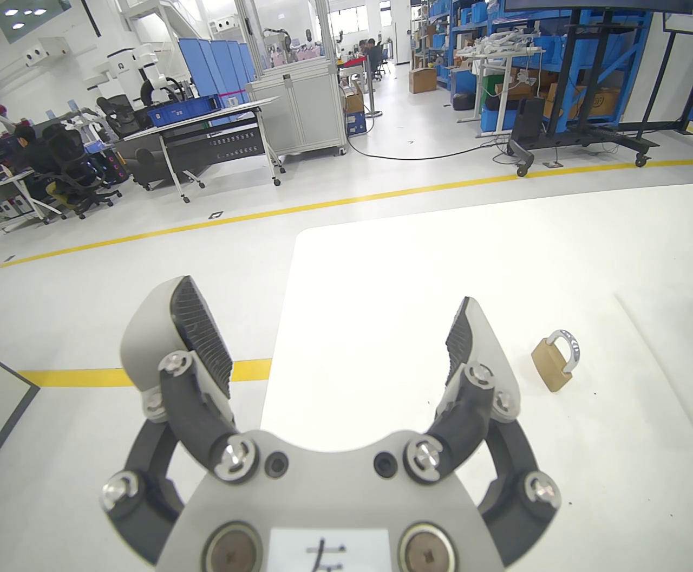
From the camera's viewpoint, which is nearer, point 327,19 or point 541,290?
point 541,290

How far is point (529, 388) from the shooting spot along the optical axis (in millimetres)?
260

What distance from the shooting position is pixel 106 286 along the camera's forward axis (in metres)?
1.847

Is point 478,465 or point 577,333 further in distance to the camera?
point 577,333

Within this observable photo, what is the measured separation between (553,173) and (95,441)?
10.731 ft

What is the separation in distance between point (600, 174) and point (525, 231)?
2.326 metres

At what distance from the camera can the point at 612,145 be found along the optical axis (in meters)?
2.144

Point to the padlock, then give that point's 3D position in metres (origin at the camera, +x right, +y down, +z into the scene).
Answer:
(554,362), at (0.213, 0.075, 0.244)

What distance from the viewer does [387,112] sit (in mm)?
4411

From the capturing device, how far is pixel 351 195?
2.249 meters

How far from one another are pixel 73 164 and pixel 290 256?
3.404 m

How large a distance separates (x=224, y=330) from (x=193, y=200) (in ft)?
6.874

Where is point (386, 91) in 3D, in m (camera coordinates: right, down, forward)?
(1.170, -4.567, 5.888)

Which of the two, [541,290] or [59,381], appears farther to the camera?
[59,381]

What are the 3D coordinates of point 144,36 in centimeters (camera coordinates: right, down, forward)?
(-434.4, -564.9, 524.7)

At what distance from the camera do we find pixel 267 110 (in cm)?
277.8

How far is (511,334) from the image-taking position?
30.5cm

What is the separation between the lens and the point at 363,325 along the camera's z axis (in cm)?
35.0
